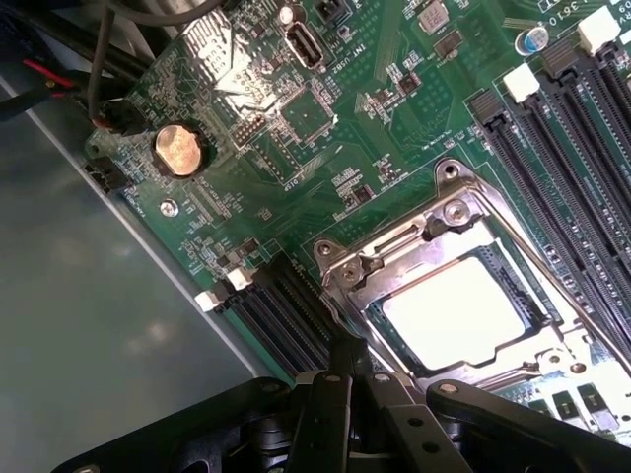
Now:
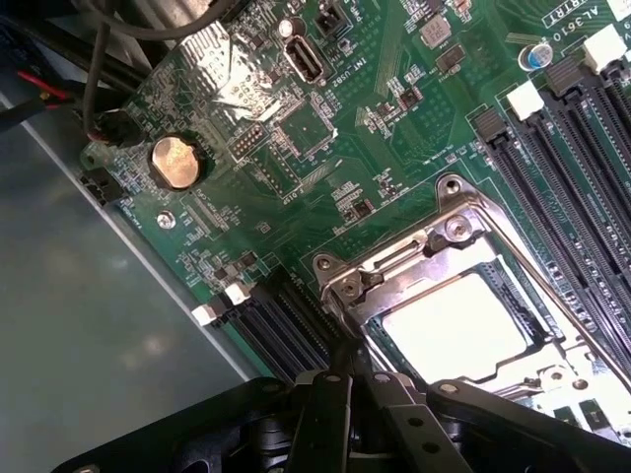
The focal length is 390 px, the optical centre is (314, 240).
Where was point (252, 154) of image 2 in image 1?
[254, 141]
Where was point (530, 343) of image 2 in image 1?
[529, 326]
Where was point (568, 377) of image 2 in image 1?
[566, 361]
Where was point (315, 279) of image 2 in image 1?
[316, 265]
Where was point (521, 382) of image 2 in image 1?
[519, 366]
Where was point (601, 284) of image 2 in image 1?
[598, 267]
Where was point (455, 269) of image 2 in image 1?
[454, 253]
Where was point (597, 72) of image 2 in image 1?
[592, 54]
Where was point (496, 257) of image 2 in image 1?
[494, 241]
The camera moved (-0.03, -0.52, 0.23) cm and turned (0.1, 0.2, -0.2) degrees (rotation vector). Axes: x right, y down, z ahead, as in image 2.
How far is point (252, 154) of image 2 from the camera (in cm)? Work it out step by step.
Match in image 1: (254, 141)
Lens distortion: small
With the camera's turn undone = (254, 141) rotated by (-0.1, -0.2, 0.2) degrees = (253, 141)
Parallax in y = 141 - 154 = -13 px
Pixels from centre = 141 - 240 = -99 px
Depth = (focal length * move down - pixels from centre * move ahead) / parallax = (390 * (-0.52) - (-99) * 0.23) / (-13) = (-202.8 - (-22.77)) / (-13) = -180.03 / (-13) = 13.8 cm
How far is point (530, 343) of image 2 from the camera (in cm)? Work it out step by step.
Match in image 1: (529, 326)
Lens distortion: small
With the camera's turn undone = (529, 326) rotated by (-0.1, -0.2, 0.2) degrees = (527, 327)
Parallax in y = 327 - 343 = -16 px
Pixels from centre = 327 - 240 = 87 px
Depth = (focal length * move down - pixels from centre * move ahead) / parallax = (390 * (-0.52) - 87 * 0.23) / (-16) = (-202.8 - 20.01) / (-16) = -222.81 / (-16) = 13.9 cm
